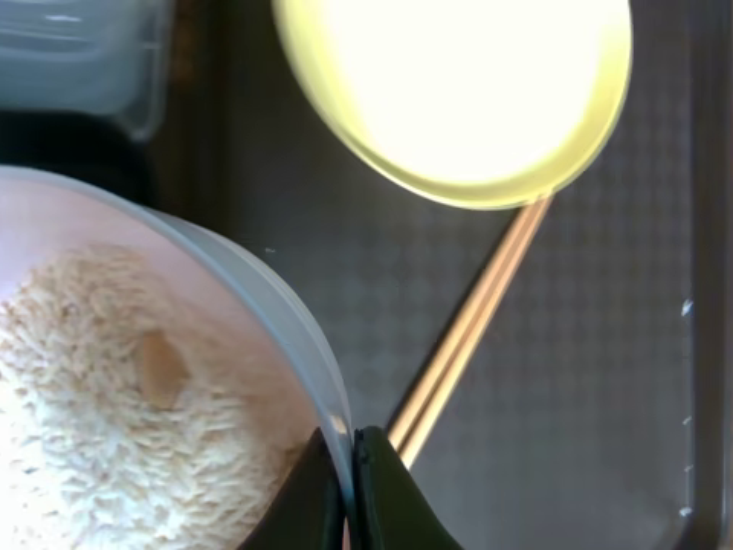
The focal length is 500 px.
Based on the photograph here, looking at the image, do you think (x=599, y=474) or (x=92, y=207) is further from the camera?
(x=599, y=474)

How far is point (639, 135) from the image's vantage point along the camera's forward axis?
0.954 feet

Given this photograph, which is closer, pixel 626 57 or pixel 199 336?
pixel 199 336

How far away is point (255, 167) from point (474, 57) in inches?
4.92

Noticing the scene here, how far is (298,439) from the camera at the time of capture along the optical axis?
4.41 inches

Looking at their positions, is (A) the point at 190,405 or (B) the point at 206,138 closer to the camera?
(A) the point at 190,405

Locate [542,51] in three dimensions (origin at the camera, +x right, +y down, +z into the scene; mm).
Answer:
(92, -117, 263)

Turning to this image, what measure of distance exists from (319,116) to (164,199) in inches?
3.11

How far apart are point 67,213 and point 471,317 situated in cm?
19.4

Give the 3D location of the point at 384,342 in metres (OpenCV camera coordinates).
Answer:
(0.008, 0.033, 0.239)

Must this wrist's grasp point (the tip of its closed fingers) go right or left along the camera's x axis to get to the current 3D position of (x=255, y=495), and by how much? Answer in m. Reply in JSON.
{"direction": "left", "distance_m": 0.021}

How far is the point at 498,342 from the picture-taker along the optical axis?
26.0 centimetres

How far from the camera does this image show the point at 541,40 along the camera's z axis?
26.3 cm

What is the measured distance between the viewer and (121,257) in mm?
110

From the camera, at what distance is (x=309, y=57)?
0.219m

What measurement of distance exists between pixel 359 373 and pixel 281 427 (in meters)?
0.123

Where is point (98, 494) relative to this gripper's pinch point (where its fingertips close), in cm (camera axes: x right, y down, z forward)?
(-5.9, 1.9, 2.0)

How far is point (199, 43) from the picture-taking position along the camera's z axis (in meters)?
0.209

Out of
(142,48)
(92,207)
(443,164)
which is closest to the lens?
(92,207)

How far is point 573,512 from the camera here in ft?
0.906

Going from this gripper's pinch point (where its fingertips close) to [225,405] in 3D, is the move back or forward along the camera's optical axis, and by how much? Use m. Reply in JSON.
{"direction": "forward", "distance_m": 0.020}

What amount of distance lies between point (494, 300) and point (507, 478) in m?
0.094

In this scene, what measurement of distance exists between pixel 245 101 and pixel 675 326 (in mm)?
273

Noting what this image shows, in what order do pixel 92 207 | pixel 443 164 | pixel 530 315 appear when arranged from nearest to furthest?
pixel 92 207, pixel 443 164, pixel 530 315

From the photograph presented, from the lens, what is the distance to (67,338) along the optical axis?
4.45 inches

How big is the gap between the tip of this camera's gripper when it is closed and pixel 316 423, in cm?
1.6

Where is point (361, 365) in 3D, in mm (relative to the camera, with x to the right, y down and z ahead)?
(-3, 43, 235)
